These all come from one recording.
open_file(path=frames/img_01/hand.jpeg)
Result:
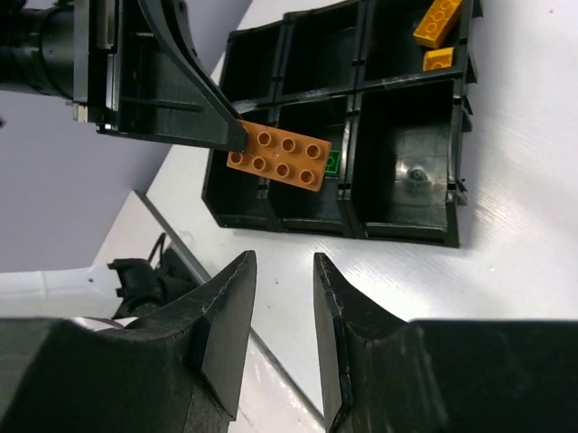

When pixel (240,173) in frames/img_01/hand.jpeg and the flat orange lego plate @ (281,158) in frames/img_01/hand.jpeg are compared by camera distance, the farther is pixel (240,173) in frames/img_01/hand.jpeg.
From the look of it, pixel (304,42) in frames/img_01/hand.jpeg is 20.4 in from the camera.
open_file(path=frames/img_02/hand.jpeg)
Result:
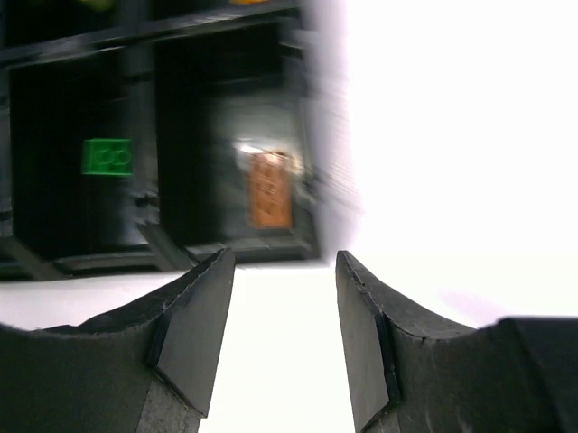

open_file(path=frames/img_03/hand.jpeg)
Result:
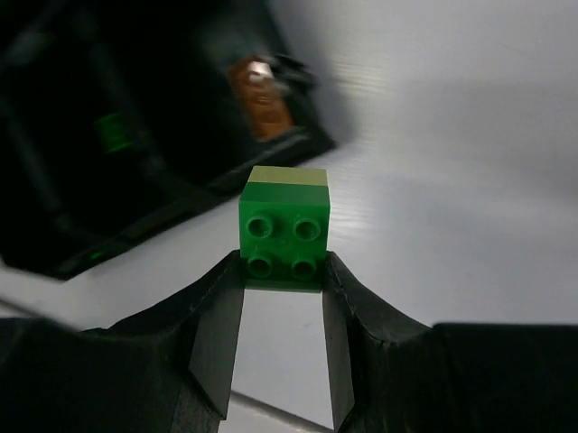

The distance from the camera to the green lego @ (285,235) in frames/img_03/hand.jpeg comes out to 5.1 in.
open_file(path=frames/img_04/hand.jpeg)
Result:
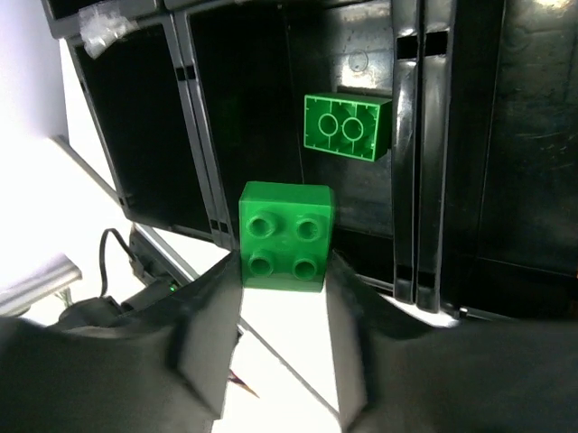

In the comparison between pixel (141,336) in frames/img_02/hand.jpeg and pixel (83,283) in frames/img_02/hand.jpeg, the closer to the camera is pixel (141,336) in frames/img_02/hand.jpeg.
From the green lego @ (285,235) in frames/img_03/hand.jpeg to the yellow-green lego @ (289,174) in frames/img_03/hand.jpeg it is 1.3 in.
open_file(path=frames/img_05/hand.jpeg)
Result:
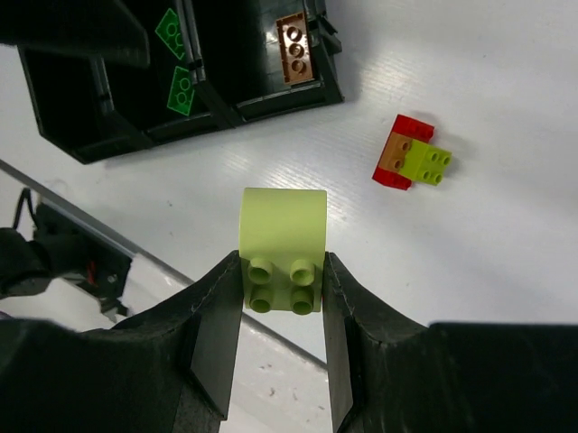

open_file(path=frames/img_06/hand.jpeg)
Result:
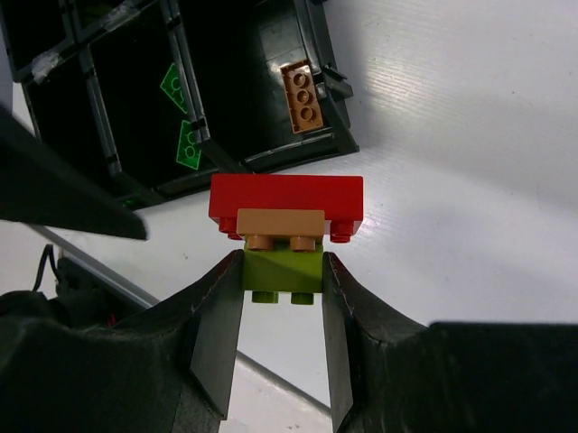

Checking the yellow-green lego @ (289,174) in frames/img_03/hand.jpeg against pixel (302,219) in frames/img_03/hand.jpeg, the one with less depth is pixel (302,219) in frames/img_03/hand.jpeg.
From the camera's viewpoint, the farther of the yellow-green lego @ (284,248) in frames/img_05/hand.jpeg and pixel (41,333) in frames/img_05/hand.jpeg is the yellow-green lego @ (284,248) in frames/img_05/hand.jpeg.
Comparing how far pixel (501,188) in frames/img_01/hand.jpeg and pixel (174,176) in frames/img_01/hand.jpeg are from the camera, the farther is pixel (174,176) in frames/img_01/hand.jpeg.
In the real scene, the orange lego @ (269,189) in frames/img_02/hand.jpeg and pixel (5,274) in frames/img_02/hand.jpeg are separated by 9.7 in, point to point.
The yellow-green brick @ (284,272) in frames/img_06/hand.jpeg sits 5.3 in from the camera.
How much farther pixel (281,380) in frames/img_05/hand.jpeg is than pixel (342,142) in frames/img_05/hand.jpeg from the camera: 3.3 in.
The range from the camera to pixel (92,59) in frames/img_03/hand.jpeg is 10.1 in.
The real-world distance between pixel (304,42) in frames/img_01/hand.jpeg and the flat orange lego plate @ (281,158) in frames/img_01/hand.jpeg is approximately 14.5 in.
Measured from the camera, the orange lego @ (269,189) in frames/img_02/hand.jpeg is 11.8 in away.
